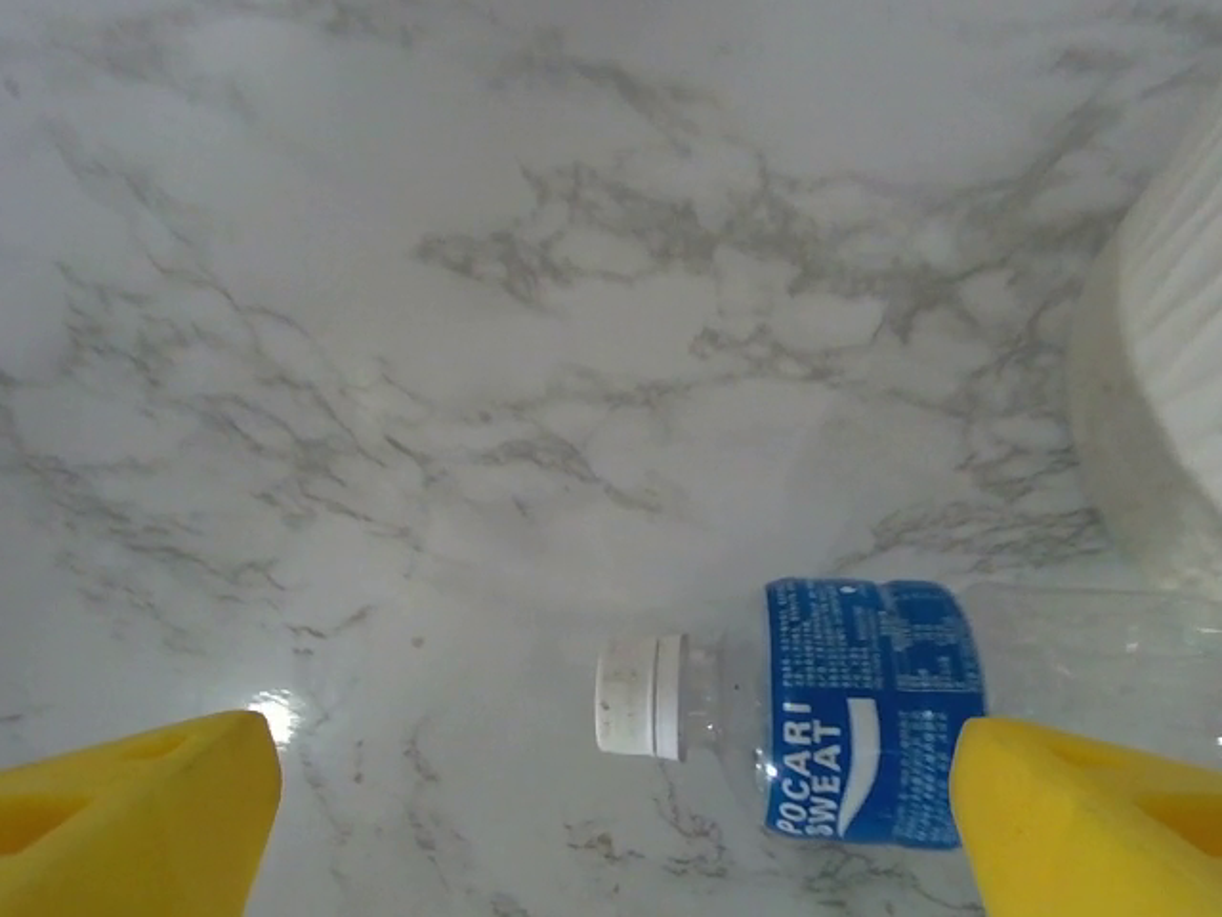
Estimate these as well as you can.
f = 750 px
**Question:** Drawing a vertical line through the bottle @ [833, 707], how many of the white cap @ [638, 669] and the bottle @ [833, 707] lie strictly to its left in the picture: none or one?
A. none
B. one
**Answer:** B.

**Question:** Which vertical line of a 3x3 composition grid lies closer to the bottle @ [833, 707]: right or left?
A. right
B. left
**Answer:** A.

